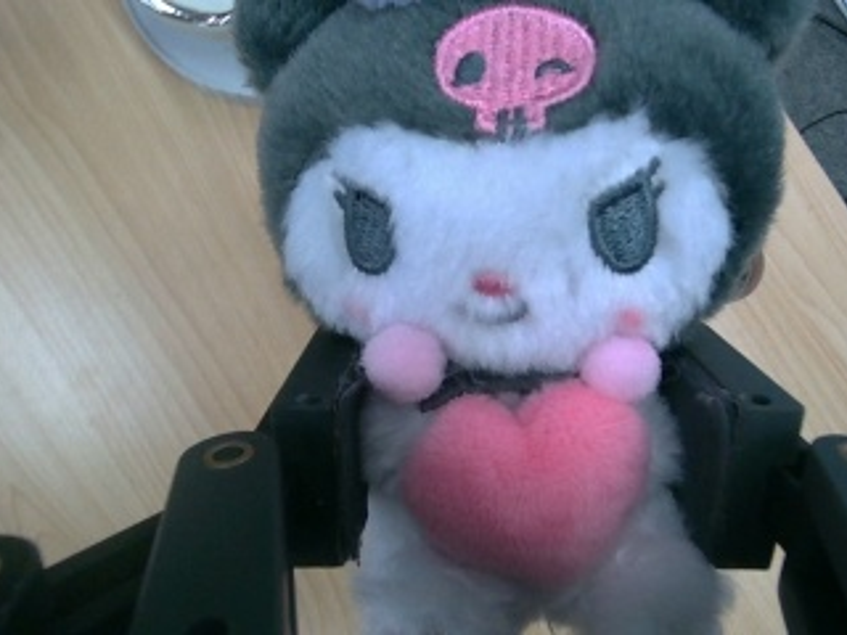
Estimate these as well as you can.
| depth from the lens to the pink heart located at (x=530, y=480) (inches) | 2.8 |
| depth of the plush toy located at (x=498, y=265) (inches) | 2.8 |
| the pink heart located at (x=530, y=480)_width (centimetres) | 2.7 |
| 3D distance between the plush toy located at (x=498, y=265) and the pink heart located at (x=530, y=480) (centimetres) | 2.7 |
